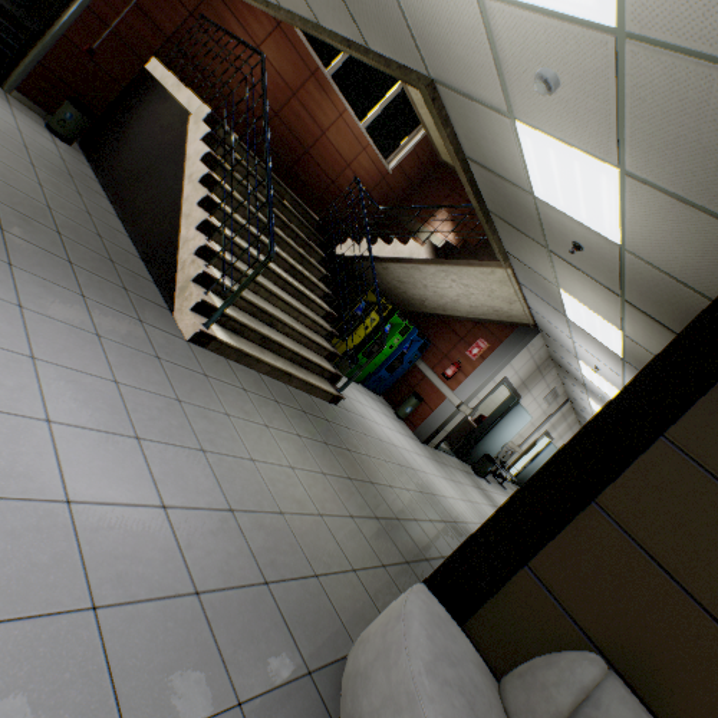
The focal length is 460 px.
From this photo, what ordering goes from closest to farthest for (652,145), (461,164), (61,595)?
(61,595) < (652,145) < (461,164)

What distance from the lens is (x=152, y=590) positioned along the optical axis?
2.08m

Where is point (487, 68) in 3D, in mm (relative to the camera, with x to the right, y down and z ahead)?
(929, -2092, 3170)

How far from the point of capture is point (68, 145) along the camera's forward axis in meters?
6.70

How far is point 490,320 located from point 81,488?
8256 millimetres

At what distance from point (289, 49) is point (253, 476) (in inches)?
303

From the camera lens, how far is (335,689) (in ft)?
7.92

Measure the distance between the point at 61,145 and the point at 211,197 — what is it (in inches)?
115

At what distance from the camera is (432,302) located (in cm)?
929

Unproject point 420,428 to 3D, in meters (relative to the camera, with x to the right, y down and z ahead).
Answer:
(1.28, 1.42, 9.44)

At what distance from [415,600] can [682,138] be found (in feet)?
9.12

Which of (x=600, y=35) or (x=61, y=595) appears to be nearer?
(x=61, y=595)

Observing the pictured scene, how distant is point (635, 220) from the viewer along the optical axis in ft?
10.6

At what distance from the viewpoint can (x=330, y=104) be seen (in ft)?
29.4

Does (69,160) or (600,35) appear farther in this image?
(69,160)

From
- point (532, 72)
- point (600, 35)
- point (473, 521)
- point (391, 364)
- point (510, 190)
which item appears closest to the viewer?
point (600, 35)

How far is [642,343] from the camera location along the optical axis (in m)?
5.10

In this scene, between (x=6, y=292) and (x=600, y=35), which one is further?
(x=6, y=292)

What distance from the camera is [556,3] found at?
223cm

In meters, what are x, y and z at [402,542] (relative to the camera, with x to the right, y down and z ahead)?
(0.45, 1.80, 4.59)

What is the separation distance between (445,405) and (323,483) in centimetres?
547

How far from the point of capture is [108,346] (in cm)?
335

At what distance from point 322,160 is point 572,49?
7.94 m
